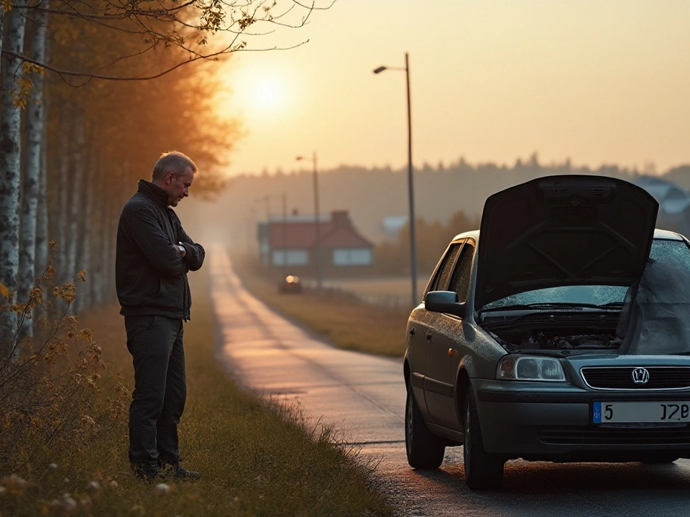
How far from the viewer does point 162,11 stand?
8895mm

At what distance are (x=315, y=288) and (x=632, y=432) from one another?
70.7 metres

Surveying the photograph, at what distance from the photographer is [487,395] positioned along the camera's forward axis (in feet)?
25.7

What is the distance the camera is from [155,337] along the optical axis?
24.3 ft

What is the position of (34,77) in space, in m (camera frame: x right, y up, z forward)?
(-4.99, 2.91, 19.72)

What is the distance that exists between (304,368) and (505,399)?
51.4ft

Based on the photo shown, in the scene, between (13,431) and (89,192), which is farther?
(89,192)

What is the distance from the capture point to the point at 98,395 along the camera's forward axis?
11320 mm

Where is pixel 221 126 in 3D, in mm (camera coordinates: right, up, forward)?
(-3457, 3719, 34557)

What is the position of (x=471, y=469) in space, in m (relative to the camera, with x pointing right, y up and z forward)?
(0.84, -1.40, 8.20)

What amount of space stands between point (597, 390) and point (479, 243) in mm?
1714

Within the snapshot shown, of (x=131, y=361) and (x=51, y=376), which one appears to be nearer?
(x=51, y=376)

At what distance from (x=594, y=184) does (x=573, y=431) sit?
6.64 feet

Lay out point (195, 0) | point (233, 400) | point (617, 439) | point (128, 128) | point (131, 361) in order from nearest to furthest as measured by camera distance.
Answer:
1. point (617, 439)
2. point (195, 0)
3. point (233, 400)
4. point (131, 361)
5. point (128, 128)

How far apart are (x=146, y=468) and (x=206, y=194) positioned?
3081 cm

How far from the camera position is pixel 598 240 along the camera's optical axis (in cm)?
914

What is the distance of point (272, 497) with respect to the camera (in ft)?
23.5

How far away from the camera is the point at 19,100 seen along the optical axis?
10457 millimetres

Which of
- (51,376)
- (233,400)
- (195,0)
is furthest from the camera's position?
(233,400)

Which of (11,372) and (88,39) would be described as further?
(88,39)

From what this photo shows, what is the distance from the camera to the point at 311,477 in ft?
27.2

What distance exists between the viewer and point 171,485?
6.52 m

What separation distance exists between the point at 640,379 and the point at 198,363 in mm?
16056
